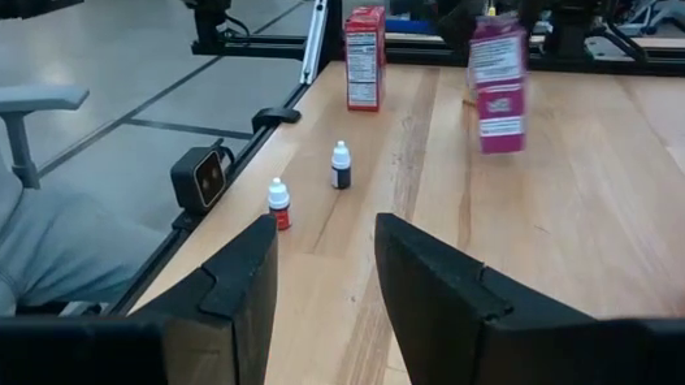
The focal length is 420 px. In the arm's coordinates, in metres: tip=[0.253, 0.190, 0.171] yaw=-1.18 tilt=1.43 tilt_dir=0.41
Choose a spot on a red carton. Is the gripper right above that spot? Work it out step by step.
Red carton: at (361, 56)
Where the gripper would land: below the picture
Offset right in the picture ≈ 0.074 m
Offset up in the picture ≈ 0.431 m
Picture right, in the arm's axes = (cos(yaw), sin(yaw)) = (cos(-1.18), sin(-1.18)) = (0.381, -0.925)
Picture up, in the arm's axes = (-sin(yaw), cos(yaw)) = (0.925, 0.381)
Move = offset right × picture right + offset up × picture up = 0.074 × (0.381, -0.925) + 0.431 × (0.925, 0.381) = (0.427, 0.096) m
Goal = tip + move = (0.253, 0.190) + (0.427, 0.096) = (0.680, 0.286) m
Distance to move = √(0.427² + 0.096²) = 0.438 m
Lined up (within 0.02 m)? 0.438 ≥ 0.02, so no
